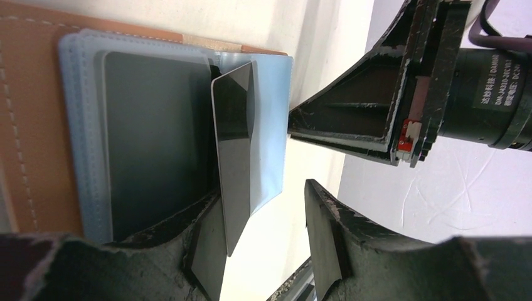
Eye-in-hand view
lateral correction for the dark credit card near (232, 157) - Left 16 millimetres.
the card holder near (31, 126) lateral offset from jaws - Left 52 millimetres.
